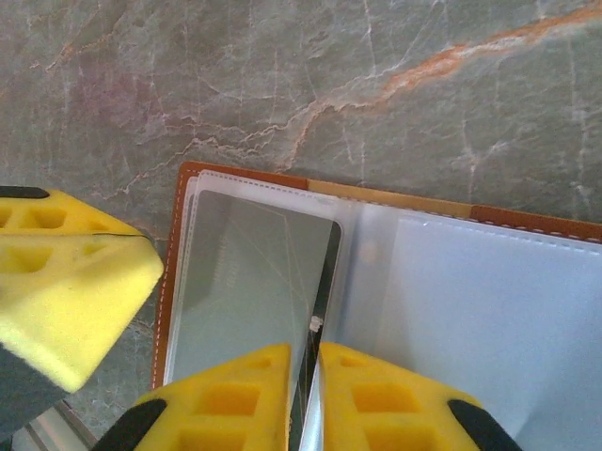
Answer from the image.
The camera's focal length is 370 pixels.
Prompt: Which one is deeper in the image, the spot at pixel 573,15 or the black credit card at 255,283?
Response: black credit card at 255,283

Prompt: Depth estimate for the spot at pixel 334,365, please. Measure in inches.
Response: 3.0

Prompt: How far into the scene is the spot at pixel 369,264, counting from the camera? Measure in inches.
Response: 3.7

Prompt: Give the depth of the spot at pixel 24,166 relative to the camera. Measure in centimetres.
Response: 22.8

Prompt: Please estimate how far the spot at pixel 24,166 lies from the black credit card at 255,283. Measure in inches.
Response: 7.9

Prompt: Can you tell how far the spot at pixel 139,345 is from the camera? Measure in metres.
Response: 0.158

